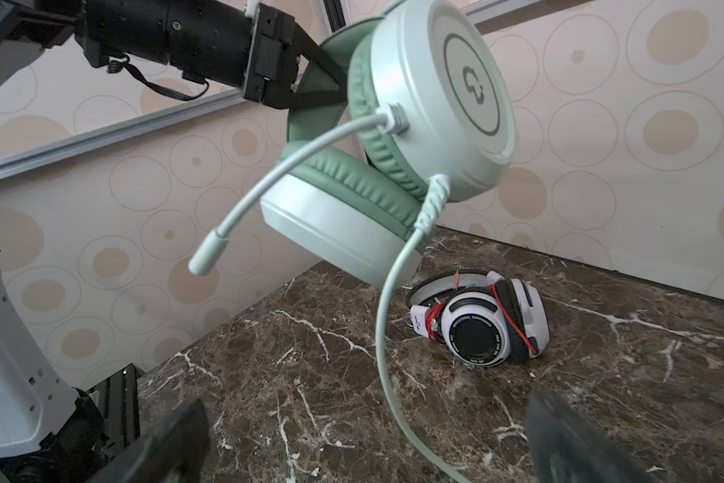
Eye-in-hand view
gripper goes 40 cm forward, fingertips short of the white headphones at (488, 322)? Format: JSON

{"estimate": false}

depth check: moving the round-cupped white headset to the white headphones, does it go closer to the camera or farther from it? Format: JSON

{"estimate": "farther"}

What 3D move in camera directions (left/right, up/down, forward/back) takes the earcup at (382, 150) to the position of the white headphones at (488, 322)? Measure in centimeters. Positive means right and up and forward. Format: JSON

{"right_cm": 14.5, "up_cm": -15.3, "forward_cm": 27.1}

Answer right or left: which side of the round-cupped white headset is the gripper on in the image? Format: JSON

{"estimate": "left"}

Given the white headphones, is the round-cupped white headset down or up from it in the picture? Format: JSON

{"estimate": "up"}

